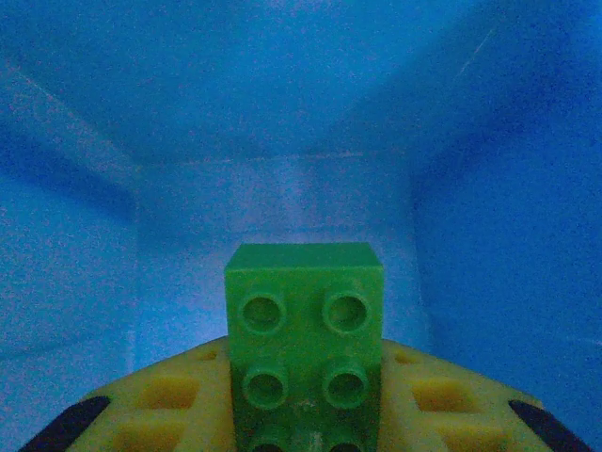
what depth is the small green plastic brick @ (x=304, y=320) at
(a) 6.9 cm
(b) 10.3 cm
(a) 6.9 cm

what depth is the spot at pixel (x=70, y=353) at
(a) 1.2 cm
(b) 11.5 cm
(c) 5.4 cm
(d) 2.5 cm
(b) 11.5 cm

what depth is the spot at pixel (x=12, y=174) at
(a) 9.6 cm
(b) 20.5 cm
(a) 9.6 cm

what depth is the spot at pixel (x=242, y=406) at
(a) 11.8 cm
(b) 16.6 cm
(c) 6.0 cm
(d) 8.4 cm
(c) 6.0 cm

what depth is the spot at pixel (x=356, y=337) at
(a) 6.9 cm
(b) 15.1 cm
(a) 6.9 cm

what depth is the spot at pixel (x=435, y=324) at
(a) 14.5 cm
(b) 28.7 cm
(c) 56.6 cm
(a) 14.5 cm

